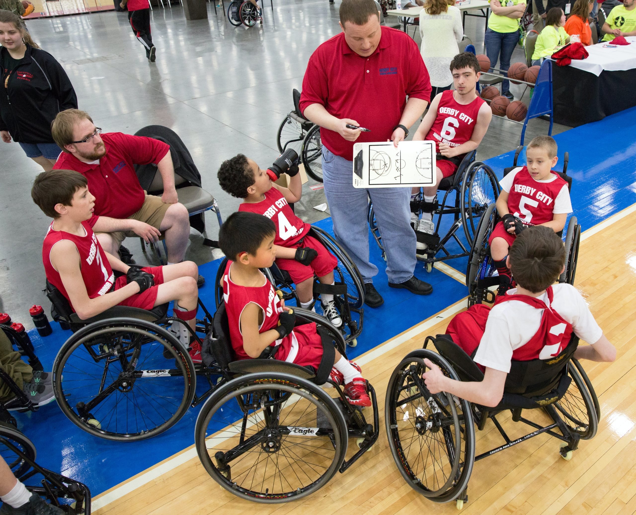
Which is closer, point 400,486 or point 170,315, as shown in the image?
point 400,486

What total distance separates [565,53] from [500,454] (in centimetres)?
475

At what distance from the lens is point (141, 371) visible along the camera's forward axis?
7.02 ft

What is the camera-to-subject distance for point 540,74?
463 centimetres

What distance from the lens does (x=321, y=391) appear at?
1.65 metres

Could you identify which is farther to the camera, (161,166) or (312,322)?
(161,166)

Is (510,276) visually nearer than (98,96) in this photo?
Yes

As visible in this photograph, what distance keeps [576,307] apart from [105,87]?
770cm

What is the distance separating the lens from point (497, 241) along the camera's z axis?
2.50 m

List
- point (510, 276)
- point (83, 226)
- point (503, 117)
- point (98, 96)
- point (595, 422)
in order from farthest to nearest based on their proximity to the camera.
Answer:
point (98, 96), point (503, 117), point (510, 276), point (83, 226), point (595, 422)

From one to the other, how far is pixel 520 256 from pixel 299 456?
1273 mm

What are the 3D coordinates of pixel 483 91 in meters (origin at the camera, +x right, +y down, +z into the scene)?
(1.97, -1.97, 5.54)

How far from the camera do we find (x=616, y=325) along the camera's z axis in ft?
8.65

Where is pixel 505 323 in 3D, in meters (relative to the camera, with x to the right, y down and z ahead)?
(0.60, 0.21, 1.50)

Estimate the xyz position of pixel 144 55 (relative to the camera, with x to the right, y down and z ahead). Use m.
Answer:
(-3.46, -4.02, 9.27)

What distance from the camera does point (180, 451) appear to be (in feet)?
6.93

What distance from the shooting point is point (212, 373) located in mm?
2203

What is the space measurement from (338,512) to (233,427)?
2.10 feet

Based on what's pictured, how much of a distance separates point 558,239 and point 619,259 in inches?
80.7

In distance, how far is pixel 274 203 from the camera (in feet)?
7.73

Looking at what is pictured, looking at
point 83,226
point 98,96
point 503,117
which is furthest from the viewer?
point 98,96

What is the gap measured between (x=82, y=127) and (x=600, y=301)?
3.09 m

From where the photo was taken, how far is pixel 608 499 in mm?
1812
